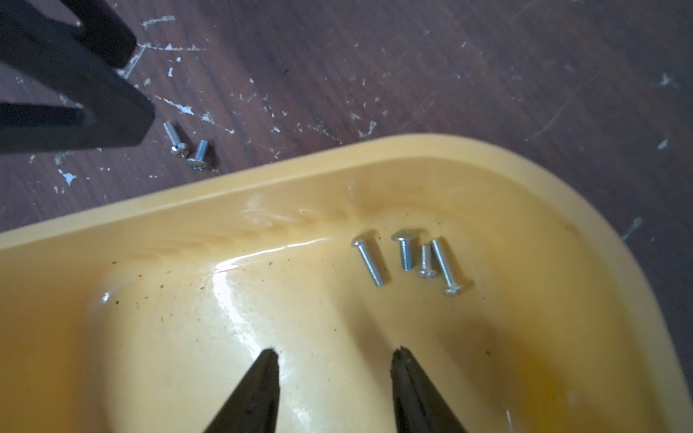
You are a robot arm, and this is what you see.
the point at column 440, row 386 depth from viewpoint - 122 mm.
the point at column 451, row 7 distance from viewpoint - 138 mm.
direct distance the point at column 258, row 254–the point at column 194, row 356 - 62 mm.
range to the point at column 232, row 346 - 139 mm.
